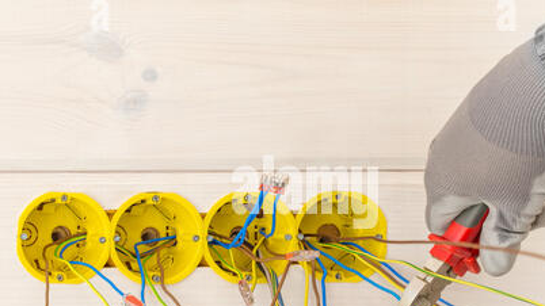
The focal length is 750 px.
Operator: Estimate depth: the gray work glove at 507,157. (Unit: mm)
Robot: Close to 526 mm.
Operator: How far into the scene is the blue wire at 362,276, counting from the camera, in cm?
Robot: Close to 58.7 cm.
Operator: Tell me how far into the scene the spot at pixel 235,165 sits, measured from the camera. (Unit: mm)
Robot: 605 mm.
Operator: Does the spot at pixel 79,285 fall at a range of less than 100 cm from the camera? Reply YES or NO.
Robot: YES
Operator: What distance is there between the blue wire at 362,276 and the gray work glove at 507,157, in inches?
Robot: ~5.7 in
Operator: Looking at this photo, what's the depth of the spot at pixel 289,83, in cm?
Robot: Its depth is about 60.6 cm.
